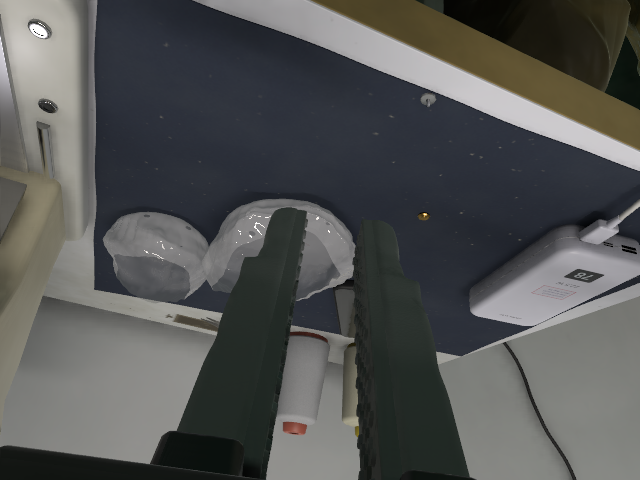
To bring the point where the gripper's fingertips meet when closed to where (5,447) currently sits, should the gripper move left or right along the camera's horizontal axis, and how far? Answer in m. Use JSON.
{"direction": "left", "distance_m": 0.041}

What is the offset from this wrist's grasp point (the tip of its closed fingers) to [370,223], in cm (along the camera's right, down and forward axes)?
(1.3, -0.4, -0.7)

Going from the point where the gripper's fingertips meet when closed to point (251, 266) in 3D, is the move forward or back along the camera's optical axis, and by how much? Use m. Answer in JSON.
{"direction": "back", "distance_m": 0.043}

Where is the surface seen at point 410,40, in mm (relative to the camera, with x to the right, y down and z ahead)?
(47, -103, 258)

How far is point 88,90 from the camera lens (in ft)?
1.021

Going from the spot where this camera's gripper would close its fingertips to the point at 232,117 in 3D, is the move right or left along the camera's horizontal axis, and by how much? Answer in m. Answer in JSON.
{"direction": "left", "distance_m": 0.059}

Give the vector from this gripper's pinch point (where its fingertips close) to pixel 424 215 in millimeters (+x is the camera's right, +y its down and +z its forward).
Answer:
(77, -18, 217)

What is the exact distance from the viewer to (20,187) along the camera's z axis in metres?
0.355

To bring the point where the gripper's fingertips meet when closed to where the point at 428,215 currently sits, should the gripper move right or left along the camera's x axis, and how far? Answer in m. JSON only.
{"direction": "right", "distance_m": 0.080}

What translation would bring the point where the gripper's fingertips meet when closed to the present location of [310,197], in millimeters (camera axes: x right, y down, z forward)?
(-11, -32, 218)

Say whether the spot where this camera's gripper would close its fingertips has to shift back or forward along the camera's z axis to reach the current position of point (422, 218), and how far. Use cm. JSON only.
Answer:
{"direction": "forward", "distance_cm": 22.0}

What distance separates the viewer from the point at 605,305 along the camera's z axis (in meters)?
0.496

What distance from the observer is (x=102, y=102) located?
1.043ft

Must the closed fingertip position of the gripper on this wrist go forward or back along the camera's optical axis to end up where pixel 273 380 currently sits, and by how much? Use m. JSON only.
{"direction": "back", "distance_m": 0.078}

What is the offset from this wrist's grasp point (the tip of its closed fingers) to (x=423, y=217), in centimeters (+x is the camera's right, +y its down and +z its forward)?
(7.7, -1.6, 21.8)

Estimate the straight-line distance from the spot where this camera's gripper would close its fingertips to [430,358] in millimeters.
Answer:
73

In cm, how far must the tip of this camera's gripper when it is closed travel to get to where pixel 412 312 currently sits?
5.8
